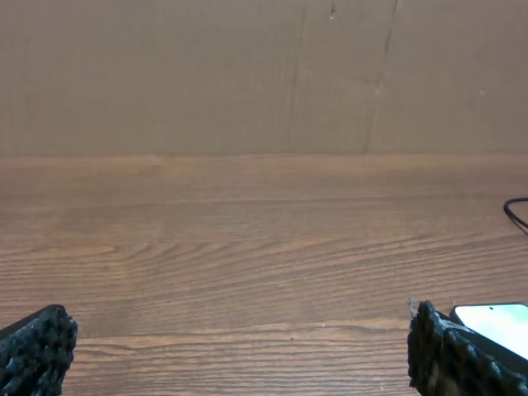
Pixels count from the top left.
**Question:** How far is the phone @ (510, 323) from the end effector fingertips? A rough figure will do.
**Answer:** Looks like 13 in.

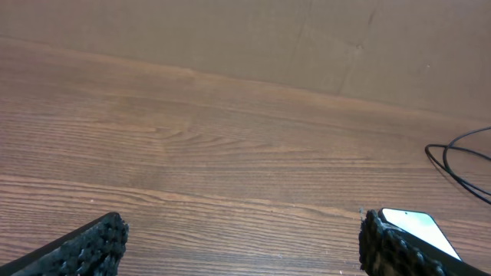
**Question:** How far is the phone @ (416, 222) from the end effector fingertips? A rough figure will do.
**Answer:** Looks like 13 in.

